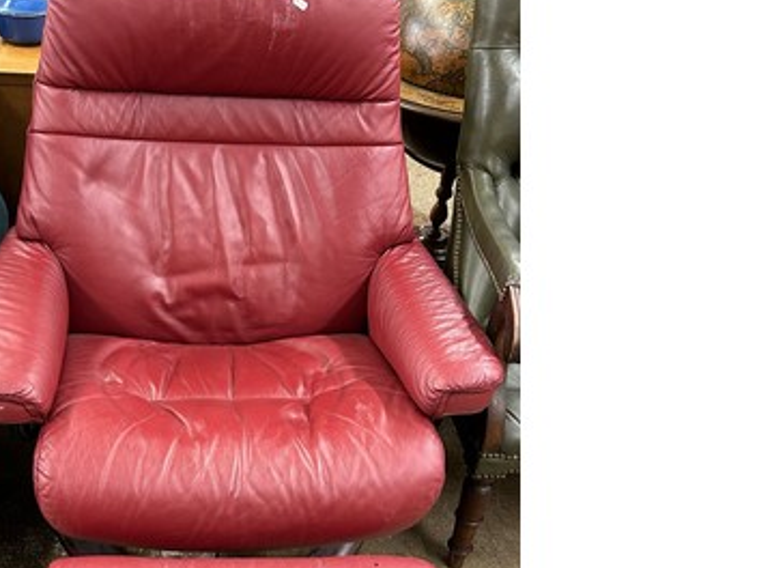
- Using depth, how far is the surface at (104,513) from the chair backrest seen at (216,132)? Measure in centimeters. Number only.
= 64.6
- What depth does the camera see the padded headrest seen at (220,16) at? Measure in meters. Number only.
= 1.833
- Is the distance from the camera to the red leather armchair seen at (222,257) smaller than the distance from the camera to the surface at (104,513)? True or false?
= false
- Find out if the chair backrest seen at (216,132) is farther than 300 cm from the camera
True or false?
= false
